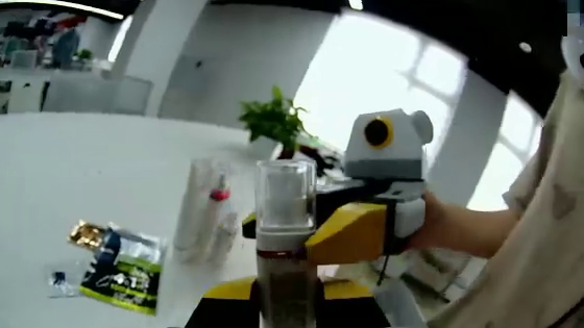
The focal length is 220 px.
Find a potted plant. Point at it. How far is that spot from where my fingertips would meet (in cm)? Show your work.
Where the fingertips would meet: pixel (276, 268), depth ≈ 12.4 cm
Potted plant: pixel (273, 120), depth ≈ 107.8 cm
Ahead = object depth - fingertip depth = 107.8 - 12.4 = 95.4 cm
Right of the fingertips ≈ -3.2 cm
Down from the fingertips ≈ -36.6 cm
Straight-line distance = sqrt(ahead^2 + right^2 + down^2) = sqrt(95.4^2 + (-3.2)^2 + (-36.6)^2) = 102.2 cm
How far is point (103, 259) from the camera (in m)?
0.24
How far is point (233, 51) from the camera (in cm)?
263.2
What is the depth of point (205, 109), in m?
2.88
